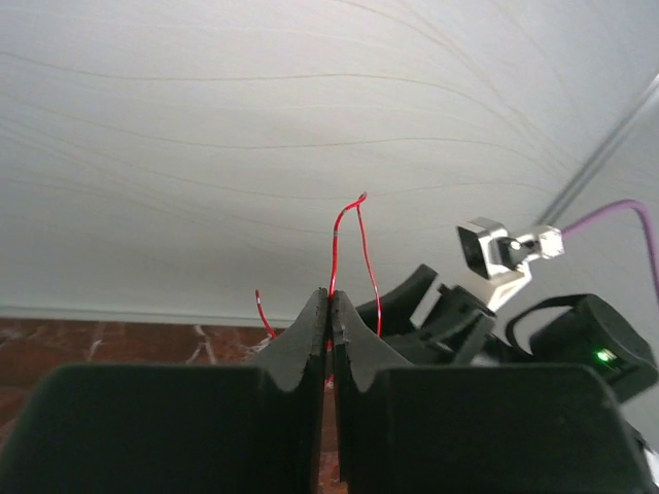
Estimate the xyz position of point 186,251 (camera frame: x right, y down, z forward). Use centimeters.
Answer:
(-26.7, 0.6, 74.7)

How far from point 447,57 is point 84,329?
0.794 m

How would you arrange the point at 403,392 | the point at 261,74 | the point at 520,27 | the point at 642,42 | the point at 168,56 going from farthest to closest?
the point at 642,42, the point at 520,27, the point at 261,74, the point at 168,56, the point at 403,392

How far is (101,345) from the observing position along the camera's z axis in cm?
72.8

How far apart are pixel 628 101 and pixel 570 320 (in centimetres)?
74.7

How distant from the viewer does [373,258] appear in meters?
0.894

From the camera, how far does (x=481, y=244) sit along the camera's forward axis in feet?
0.986

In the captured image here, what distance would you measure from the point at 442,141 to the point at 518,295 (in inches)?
20.14

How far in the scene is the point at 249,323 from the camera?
2.952 feet

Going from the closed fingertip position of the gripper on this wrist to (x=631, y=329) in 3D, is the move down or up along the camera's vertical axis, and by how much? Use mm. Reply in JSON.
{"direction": "down", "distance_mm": 43}

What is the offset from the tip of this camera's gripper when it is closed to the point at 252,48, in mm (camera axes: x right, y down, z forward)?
(-102, -294, 404)

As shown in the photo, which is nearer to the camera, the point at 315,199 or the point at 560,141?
the point at 315,199

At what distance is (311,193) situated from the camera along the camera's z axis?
0.735 metres

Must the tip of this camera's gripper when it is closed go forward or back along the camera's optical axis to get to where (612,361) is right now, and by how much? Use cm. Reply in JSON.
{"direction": "forward", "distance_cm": 12.1}

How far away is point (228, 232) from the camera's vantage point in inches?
29.22

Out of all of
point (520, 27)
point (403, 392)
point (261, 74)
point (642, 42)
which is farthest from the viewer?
point (642, 42)

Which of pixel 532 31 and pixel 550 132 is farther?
pixel 550 132

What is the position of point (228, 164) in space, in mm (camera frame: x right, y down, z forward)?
(-167, -137, 653)

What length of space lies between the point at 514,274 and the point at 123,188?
1.909 ft

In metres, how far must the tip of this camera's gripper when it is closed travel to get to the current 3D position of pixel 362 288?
0.812

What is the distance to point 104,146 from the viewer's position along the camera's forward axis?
1.912ft

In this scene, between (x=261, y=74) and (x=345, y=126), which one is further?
(x=345, y=126)

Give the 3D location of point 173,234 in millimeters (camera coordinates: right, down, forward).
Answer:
(-279, -25, 713)

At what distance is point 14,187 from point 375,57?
57.2 centimetres

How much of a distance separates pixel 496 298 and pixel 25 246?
2.368 ft

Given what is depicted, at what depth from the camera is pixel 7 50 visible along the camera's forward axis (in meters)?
0.483

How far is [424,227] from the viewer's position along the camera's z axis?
0.873 metres
